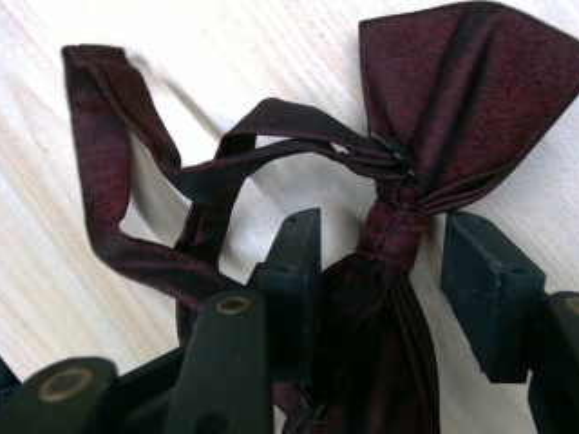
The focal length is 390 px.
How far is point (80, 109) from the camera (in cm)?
10.2
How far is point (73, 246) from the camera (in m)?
0.131
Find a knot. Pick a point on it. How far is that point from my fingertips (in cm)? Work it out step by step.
Where the fingertips would meet: at (379, 247), depth: about 11.2 cm
Knot: at (393, 230), depth: about 8.6 cm
Forward = object depth - fingertip depth = 8.6 - 11.2 = -2.6 cm
Right of the fingertips: about 0.1 cm
Down from the fingertips: about -0.6 cm
Straight-line distance = sqrt(forward^2 + right^2 + down^2) = sqrt((-2.6)^2 + 0.1^2 + (-0.6)^2) = 2.7 cm
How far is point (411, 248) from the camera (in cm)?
8.7
